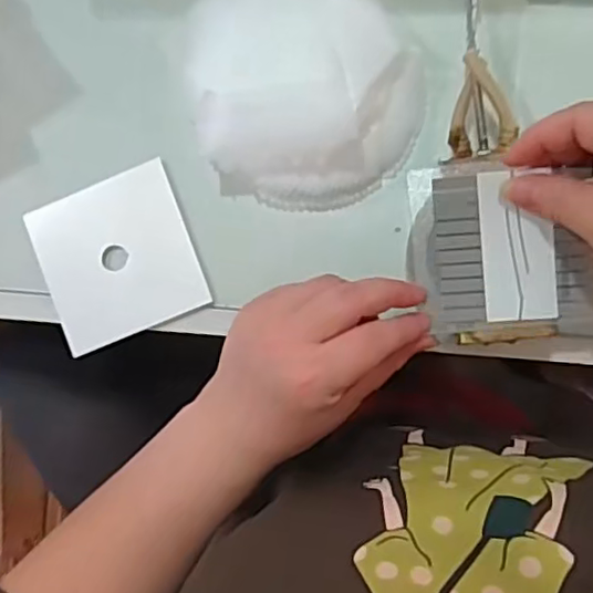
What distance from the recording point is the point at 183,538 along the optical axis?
1.148 feet

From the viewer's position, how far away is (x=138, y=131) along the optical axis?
17.32 inches

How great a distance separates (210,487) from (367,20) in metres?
0.270

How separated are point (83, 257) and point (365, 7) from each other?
0.229 meters

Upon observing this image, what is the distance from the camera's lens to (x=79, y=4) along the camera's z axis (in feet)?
1.479

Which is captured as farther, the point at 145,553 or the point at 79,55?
the point at 79,55

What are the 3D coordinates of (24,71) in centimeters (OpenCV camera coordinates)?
(-17.8, -14.8, 45.3)

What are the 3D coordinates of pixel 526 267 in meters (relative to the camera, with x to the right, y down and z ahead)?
(0.119, -0.015, 0.352)

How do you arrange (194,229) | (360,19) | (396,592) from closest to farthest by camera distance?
1. (396,592)
2. (360,19)
3. (194,229)

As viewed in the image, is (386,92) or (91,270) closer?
(386,92)

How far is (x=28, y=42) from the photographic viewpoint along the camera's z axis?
454 millimetres

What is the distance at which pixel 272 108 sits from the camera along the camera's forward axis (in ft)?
1.230

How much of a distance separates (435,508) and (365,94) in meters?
0.222

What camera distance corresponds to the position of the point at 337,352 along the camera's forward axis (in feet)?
1.089

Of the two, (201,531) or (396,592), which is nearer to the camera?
(396,592)

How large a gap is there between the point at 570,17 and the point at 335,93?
156 mm

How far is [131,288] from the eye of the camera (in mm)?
434

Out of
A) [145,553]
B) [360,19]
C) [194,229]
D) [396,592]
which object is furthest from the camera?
[194,229]

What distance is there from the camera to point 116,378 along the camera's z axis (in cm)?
53.2

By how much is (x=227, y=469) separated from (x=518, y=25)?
1.011 ft

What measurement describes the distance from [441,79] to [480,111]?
38 millimetres

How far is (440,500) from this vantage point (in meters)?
0.306

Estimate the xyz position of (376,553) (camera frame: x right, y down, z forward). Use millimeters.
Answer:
(33, 105, 280)
